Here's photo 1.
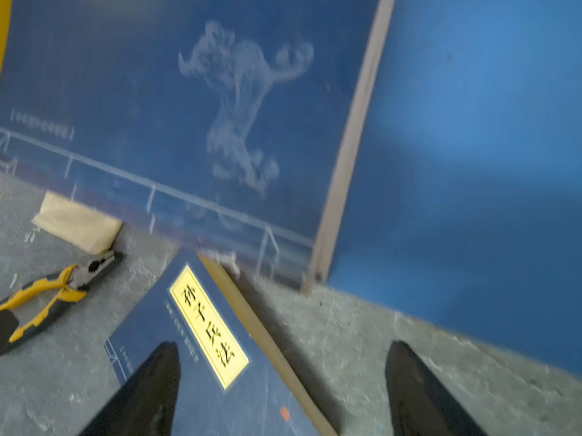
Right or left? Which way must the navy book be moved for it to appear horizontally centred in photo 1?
Right

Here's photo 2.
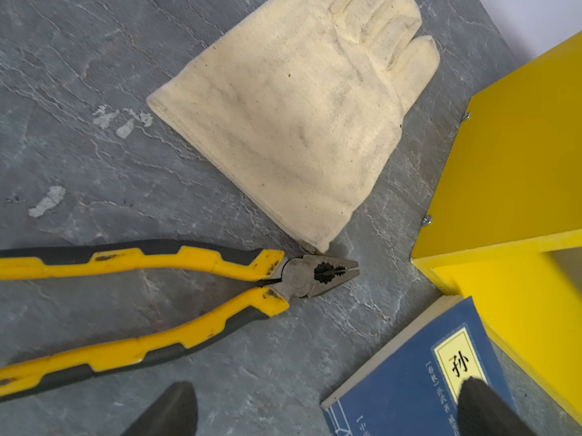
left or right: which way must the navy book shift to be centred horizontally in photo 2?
Left

